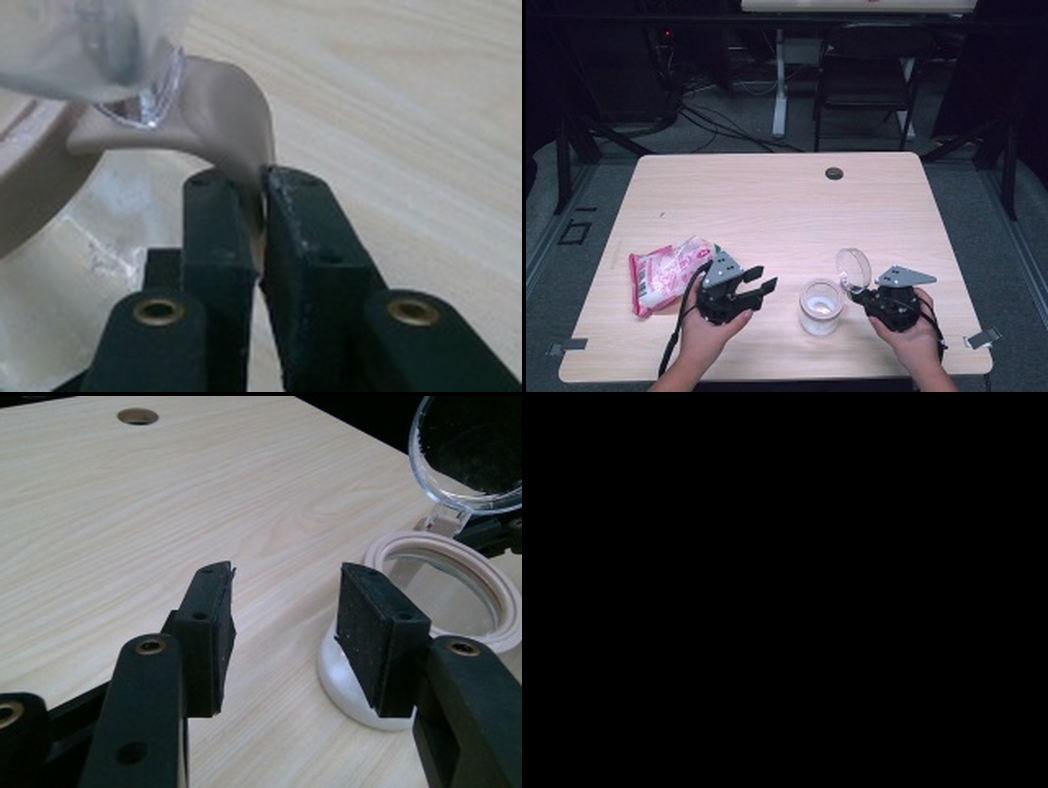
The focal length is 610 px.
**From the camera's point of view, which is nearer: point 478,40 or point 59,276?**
Point 59,276.

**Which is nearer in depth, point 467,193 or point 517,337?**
Point 517,337.

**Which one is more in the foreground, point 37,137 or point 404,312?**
Point 404,312.

